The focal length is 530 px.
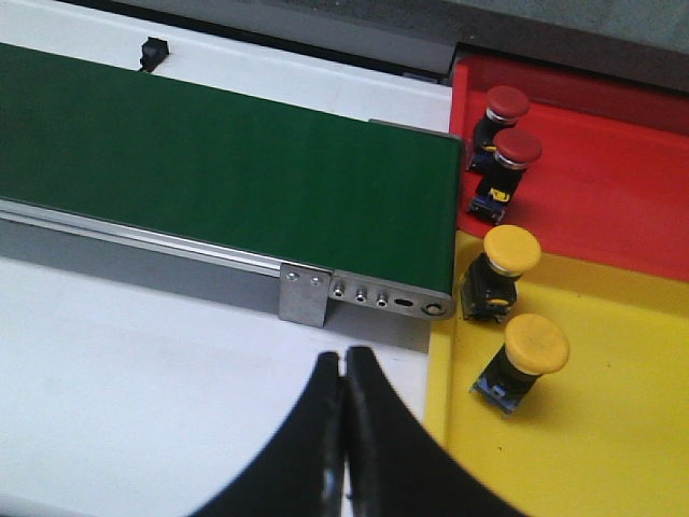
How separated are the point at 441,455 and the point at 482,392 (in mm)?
293

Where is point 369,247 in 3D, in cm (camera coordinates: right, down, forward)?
(1.9, 0.1, 34.6)

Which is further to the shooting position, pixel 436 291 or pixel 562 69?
pixel 562 69

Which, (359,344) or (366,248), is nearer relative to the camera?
(366,248)

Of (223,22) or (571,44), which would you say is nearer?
(571,44)

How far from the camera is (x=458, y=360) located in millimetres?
377

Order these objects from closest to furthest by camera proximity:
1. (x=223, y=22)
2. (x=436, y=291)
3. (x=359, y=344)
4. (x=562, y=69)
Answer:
(x=436, y=291) → (x=359, y=344) → (x=562, y=69) → (x=223, y=22)

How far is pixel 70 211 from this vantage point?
33.6cm

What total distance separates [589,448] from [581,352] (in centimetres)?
7.0

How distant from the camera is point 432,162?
0.401 metres

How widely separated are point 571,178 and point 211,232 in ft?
1.136

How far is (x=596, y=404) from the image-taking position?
0.366m

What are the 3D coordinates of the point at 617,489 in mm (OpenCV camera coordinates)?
(172, 151, 333)

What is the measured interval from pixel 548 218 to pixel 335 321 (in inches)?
8.57

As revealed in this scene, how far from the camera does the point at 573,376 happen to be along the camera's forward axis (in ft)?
1.237

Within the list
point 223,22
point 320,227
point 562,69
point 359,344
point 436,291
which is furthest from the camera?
point 223,22

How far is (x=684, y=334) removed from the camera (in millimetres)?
409

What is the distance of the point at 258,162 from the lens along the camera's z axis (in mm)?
381

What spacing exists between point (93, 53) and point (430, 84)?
1.158ft

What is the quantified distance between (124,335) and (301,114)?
0.208 m

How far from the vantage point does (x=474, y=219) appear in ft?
1.500

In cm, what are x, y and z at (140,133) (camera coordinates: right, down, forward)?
(-14.5, -8.1, 38.4)

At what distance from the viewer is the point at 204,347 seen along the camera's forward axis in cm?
36.4
